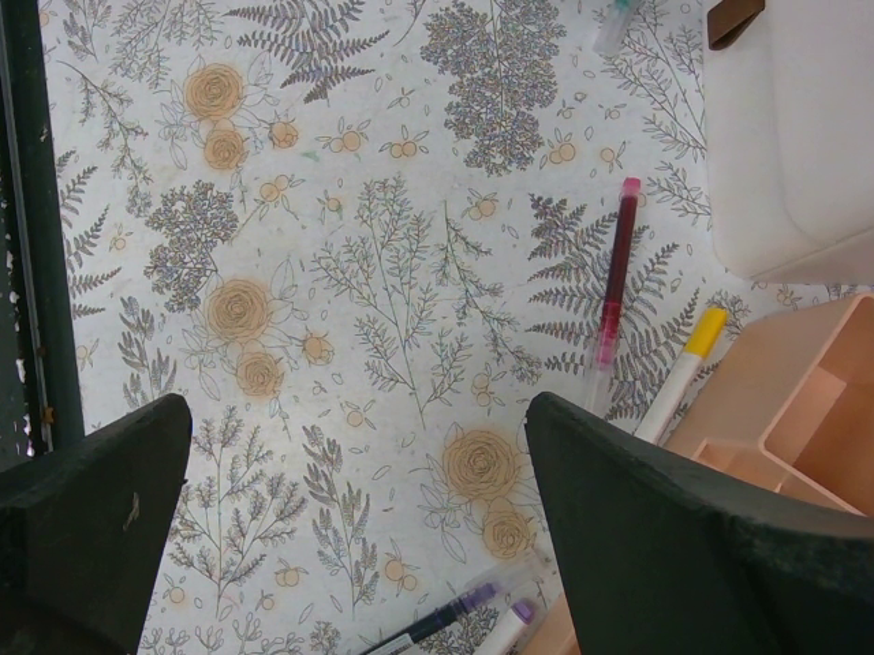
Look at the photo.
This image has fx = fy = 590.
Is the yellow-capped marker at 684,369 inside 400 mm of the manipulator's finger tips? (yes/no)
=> Yes
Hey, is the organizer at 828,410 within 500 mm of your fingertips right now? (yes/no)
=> Yes
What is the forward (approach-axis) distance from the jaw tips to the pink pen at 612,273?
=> 165 mm ahead.
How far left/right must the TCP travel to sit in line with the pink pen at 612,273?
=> From here, 147 mm to the right.
